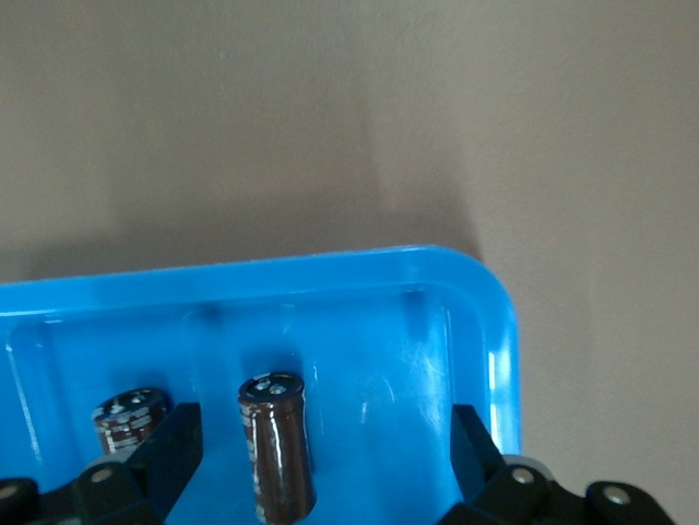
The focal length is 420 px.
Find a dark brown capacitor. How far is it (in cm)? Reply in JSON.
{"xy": [270, 398], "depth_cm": 18.0}
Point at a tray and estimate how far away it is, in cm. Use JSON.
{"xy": [397, 334], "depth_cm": 19.6}
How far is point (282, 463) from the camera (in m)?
0.183
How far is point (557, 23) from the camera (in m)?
0.168
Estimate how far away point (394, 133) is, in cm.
18.1
